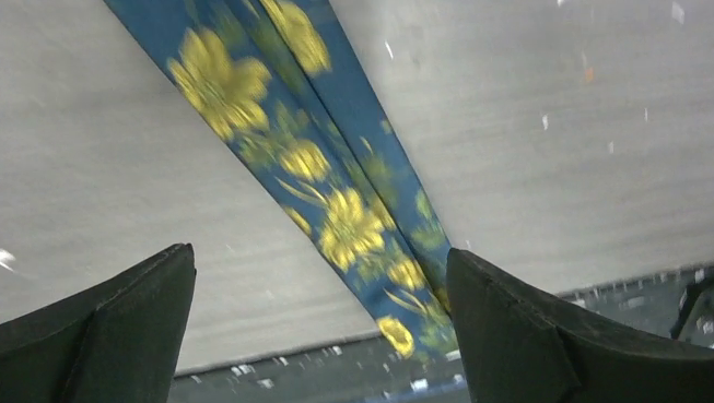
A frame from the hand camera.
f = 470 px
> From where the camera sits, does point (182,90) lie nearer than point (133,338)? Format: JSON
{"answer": false}
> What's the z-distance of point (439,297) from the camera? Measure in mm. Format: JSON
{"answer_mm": 273}
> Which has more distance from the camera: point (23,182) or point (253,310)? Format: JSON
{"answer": "point (253,310)"}
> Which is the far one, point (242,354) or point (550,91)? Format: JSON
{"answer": "point (242,354)"}
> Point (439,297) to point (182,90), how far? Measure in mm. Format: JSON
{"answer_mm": 177}
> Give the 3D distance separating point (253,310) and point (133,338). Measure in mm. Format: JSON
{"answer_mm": 163}
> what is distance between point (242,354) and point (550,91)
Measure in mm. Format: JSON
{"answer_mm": 220}
